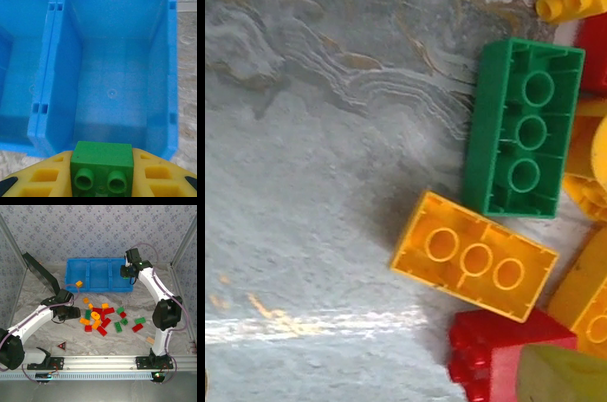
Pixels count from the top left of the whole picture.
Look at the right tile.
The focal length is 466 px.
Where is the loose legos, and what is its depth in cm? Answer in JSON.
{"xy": [524, 133], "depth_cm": 17.8}
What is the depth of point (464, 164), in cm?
19.2
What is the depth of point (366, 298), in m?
0.193
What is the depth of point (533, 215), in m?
0.175
